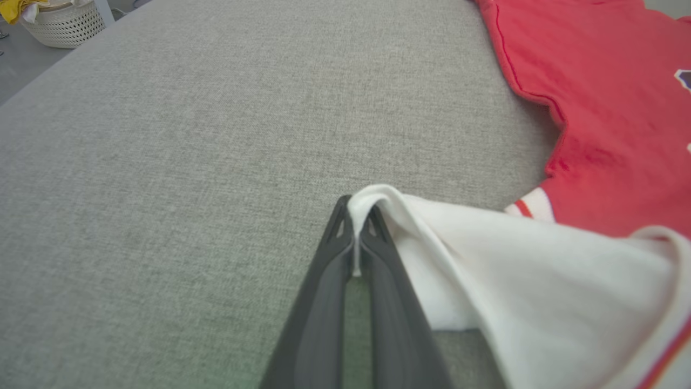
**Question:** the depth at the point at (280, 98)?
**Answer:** 154 millimeters.

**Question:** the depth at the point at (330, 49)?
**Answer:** 182 millimeters.

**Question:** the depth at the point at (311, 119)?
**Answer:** 144 millimeters.

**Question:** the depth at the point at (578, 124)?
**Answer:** 124 millimeters.

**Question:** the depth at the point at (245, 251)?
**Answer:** 107 millimeters.

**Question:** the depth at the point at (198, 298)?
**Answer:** 99 millimeters.

